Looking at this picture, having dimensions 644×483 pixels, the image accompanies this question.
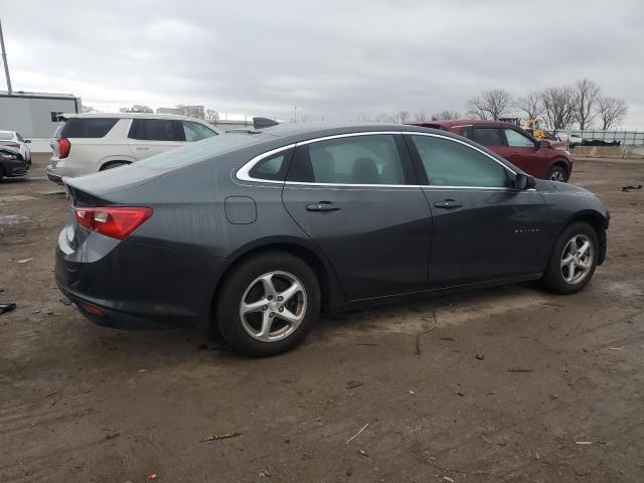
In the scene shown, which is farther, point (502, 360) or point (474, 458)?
point (502, 360)

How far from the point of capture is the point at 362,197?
3.89 m

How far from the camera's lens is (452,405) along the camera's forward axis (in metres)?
3.13

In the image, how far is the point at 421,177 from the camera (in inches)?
166

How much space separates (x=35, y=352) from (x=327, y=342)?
2.07 m

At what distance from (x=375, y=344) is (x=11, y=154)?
48.4 ft

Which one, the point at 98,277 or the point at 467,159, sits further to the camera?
the point at 467,159

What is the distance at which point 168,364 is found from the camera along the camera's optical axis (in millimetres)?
3617

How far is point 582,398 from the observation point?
10.6 ft

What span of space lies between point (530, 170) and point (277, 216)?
33.6ft

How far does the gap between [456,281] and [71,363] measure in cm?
297

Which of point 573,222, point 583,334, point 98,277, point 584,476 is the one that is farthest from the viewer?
point 573,222

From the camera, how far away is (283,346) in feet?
12.2

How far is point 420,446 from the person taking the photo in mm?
2729

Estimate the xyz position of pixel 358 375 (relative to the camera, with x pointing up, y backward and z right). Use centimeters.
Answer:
(-88, -347, 24)

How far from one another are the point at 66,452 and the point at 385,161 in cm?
285

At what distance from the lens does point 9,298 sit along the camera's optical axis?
488 centimetres

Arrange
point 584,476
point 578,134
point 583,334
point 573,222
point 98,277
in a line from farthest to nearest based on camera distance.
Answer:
point 578,134, point 573,222, point 583,334, point 98,277, point 584,476

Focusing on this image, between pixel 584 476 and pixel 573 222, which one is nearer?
pixel 584 476

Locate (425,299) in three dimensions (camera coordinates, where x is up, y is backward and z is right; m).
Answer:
(-0.54, -4.99, 0.97)

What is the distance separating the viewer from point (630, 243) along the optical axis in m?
7.62

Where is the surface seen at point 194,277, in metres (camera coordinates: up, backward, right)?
(-0.22, -3.33, -0.80)

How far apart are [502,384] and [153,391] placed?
7.16 feet
